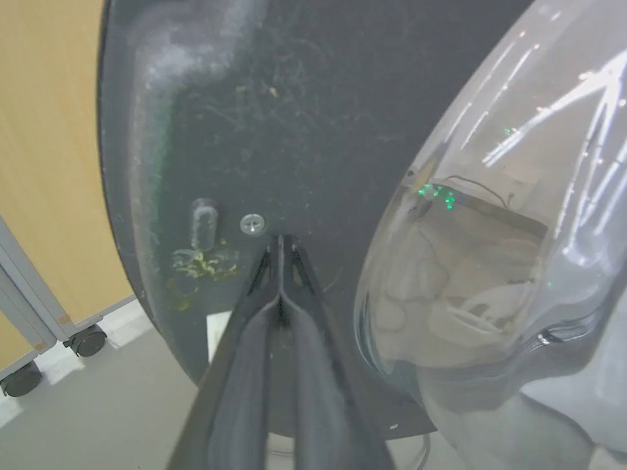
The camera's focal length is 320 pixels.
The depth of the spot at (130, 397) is 57 cm.
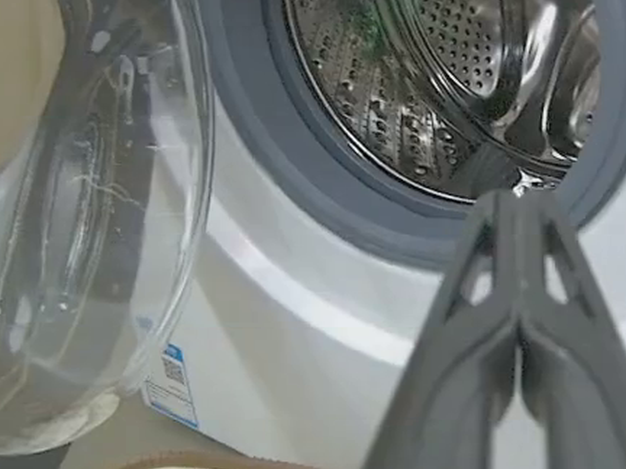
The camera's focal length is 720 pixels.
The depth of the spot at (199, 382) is 74 cm.
